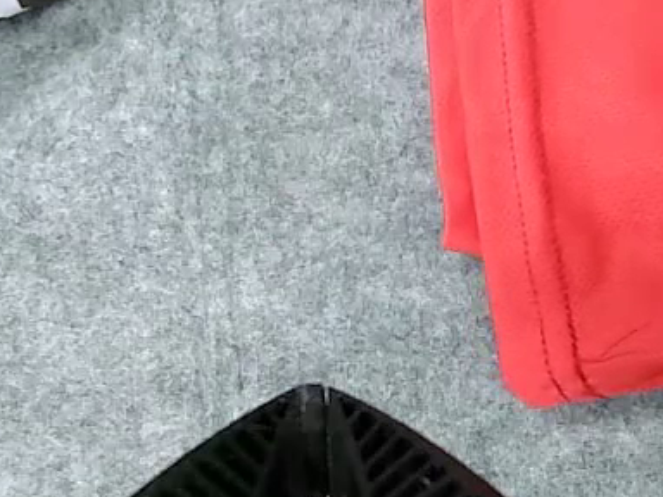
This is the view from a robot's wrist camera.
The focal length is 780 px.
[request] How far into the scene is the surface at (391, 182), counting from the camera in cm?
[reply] 20.5 centimetres
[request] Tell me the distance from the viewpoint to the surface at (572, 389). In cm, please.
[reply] 17.3 centimetres
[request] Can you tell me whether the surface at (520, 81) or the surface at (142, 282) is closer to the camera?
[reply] The surface at (520, 81)
